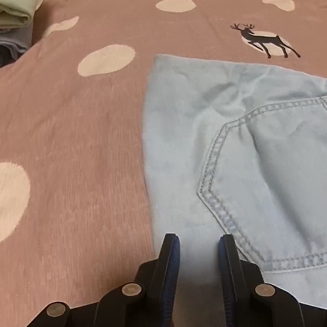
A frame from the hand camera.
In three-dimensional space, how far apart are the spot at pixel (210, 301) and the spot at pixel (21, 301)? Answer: 11.5 centimeters
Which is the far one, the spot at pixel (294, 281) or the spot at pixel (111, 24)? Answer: The spot at pixel (111, 24)
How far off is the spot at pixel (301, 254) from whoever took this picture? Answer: 10.8 centimeters
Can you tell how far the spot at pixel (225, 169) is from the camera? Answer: 14.3 centimeters
